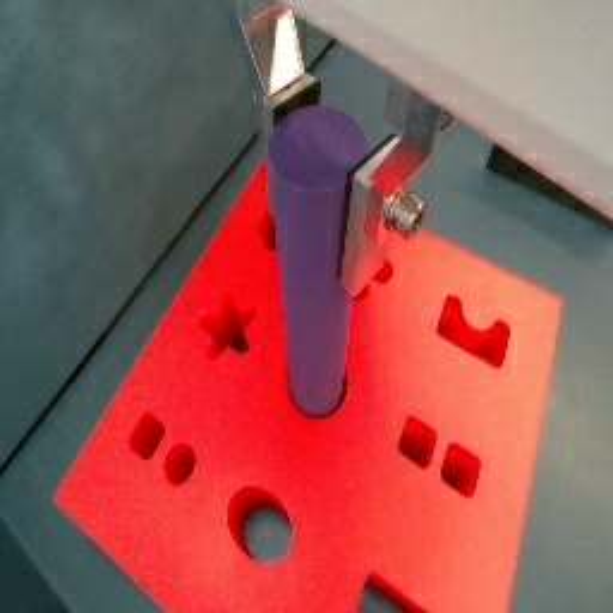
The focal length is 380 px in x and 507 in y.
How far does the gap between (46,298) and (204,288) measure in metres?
0.13

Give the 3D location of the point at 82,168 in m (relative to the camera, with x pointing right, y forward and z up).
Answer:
(-0.170, 0.291, 0.083)

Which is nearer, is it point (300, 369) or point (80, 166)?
point (300, 369)

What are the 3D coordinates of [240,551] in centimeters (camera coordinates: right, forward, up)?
(-3.0, 19.4, -9.5)

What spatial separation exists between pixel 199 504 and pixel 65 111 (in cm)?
24.3

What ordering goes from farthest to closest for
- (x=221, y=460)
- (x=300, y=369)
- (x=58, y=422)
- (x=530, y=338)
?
(x=58, y=422) → (x=530, y=338) → (x=221, y=460) → (x=300, y=369)

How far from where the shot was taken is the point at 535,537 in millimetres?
234

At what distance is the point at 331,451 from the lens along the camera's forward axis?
212mm

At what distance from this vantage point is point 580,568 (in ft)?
0.74

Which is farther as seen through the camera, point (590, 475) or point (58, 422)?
point (58, 422)

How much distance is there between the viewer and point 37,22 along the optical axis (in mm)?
273

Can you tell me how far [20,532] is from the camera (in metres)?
0.25

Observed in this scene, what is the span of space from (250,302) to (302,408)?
68 millimetres

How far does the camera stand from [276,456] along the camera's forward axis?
21.3 cm

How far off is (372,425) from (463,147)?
261 mm

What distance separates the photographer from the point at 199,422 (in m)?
0.22

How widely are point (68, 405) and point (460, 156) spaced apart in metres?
0.38

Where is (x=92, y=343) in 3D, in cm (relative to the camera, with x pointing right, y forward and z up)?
(-16.5, 29.7, -2.1)

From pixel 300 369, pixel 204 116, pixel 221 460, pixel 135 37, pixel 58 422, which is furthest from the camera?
pixel 204 116

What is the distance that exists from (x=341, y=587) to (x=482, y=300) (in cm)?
15.9

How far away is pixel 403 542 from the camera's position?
0.629ft

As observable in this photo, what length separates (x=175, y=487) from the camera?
0.21 metres

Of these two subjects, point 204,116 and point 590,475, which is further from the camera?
point 204,116
